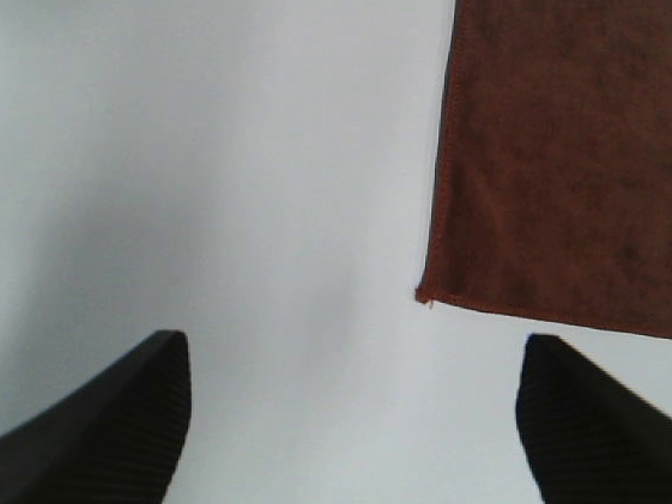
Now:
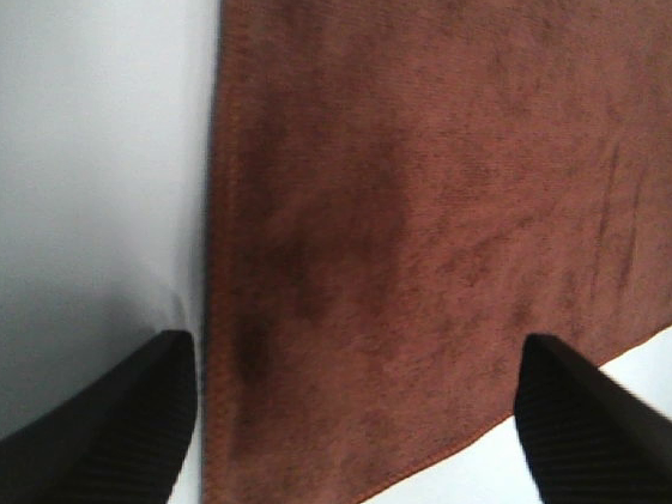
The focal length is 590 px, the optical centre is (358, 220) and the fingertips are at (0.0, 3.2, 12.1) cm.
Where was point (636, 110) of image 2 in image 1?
out of view
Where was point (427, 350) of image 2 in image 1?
[557, 236]
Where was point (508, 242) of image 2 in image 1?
[615, 195]
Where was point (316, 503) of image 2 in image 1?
[487, 281]
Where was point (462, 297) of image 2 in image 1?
[581, 215]
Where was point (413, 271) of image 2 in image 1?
[547, 180]
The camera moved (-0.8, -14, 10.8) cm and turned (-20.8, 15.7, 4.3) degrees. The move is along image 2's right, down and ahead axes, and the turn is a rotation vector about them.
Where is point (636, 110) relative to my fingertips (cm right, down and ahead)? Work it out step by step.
In image 1: out of view, so can't triangulate
Depth: about 24.4 cm
Right of the camera = (x - centre x) * depth / focal length = (636 - 358) * 24.4 / 590 = 11.5 cm
Down from the camera = (y - centre y) * depth / focal length = (110 - 220) * 24.4 / 590 = -4.5 cm
From the fingertips = (right, down, depth) - fingertips = (11.5, -4.5, 24.4) - (0.0, 3.2, 12.1) = (11.5, -7.7, 12.3) cm
Between the fingers? no
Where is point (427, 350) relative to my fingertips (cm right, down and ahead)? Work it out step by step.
In image 1: (557, 236)
Lens distortion: small
Corrected for the turn = (557, 236) rotated by (20.8, -15.7, -4.3) degrees = (386, 9)
Shift in y = 9 - 350 = -341 px
Pixels from centre = 9 - 220 = -211 px
Depth = (focal length * move down - pixels from centre * move ahead) / shift = (590 * (-14) - (-211) * 10.8) / (-341) = (-8260 - (-2278.8)) / (-341) = -5981.2 / (-341) = 17.5 cm
Right of the camera = (x - centre x) * depth / focal length = (427 - 358) * 17.5 / 590 = 2.0 cm
Down from the camera = (y - centre y) * depth / focal length = (350 - 220) * 17.5 / 590 = 3.9 cm
From the fingertips = (right, down, depth) - fingertips = (2.0, 3.9, 17.5) - (0.0, 3.2, 12.1) = (2.0, 0.7, 5.4) cm
Between the fingers? no
